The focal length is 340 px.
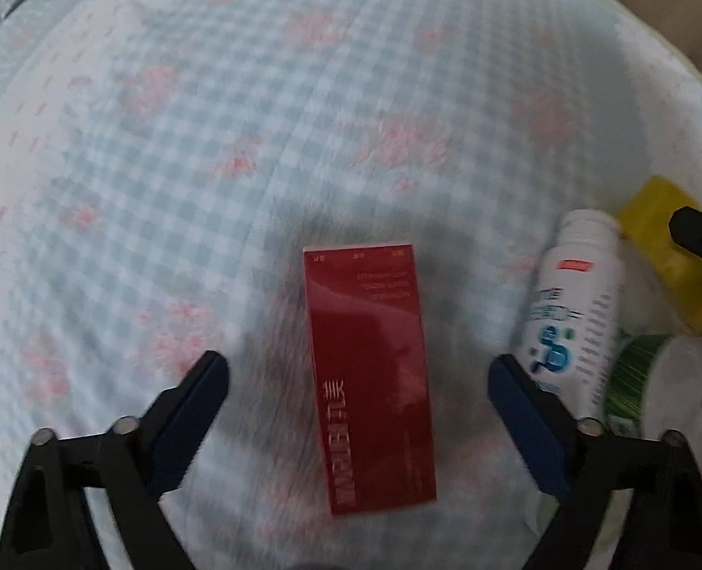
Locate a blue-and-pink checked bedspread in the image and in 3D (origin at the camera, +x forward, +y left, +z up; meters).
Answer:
[194,146], at (0.161, 0.086, 0.075)

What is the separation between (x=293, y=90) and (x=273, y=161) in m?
0.048

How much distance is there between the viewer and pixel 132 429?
71mm

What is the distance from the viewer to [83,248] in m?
0.148

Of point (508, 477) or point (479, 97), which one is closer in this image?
point (508, 477)

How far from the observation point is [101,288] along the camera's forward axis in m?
0.146

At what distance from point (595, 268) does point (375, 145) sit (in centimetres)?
13.3

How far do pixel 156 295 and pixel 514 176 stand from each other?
200 millimetres

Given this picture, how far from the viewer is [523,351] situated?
0.481 ft

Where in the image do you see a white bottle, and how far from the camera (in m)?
[576,323], 0.135 m

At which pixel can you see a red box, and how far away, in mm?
(371,384), 117 mm

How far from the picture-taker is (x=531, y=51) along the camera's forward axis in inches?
7.23

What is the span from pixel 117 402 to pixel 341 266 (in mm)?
137

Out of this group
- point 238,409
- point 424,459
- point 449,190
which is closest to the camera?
point 424,459

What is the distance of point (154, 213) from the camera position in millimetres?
155

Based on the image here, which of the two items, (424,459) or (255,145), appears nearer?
(424,459)

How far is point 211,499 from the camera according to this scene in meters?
0.135

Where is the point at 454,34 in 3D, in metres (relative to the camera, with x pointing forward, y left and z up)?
(0.182, -0.072, 0.174)

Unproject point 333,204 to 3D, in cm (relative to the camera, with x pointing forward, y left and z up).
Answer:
(16.1, 0.9, 3.9)

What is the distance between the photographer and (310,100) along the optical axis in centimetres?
16.9
